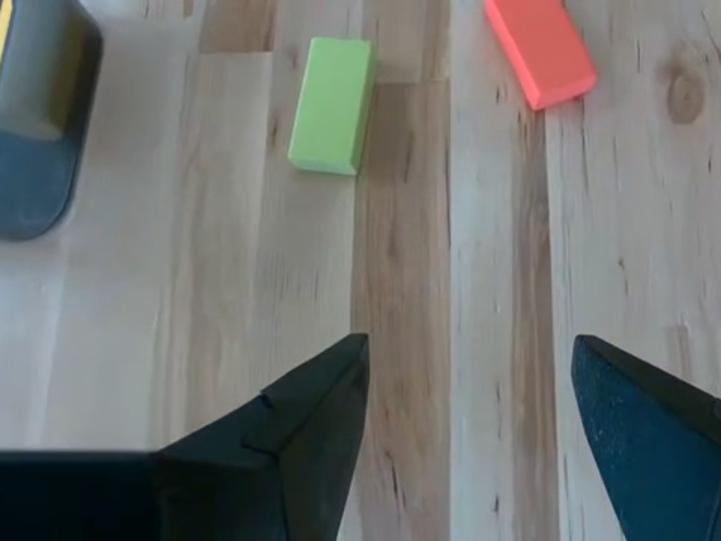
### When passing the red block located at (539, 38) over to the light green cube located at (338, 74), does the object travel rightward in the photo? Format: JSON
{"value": "no"}

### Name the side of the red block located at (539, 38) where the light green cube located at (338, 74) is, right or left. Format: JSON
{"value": "left"}

